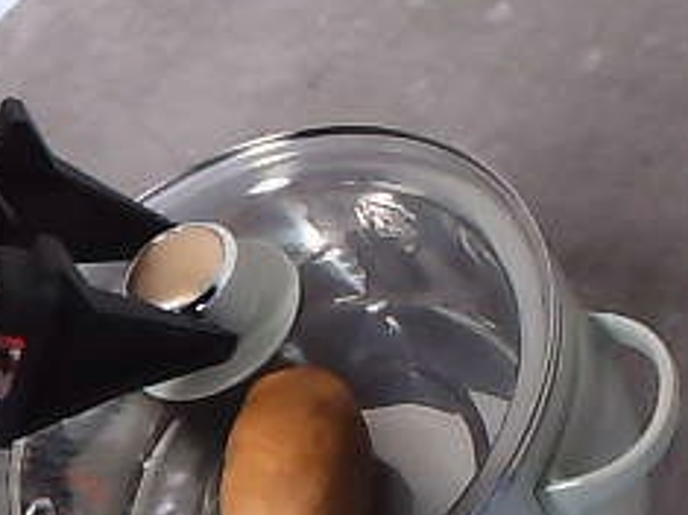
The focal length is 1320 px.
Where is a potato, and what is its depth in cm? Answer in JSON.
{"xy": [297, 469], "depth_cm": 48.3}
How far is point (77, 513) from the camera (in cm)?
52.4
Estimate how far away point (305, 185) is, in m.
0.549
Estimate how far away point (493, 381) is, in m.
0.542
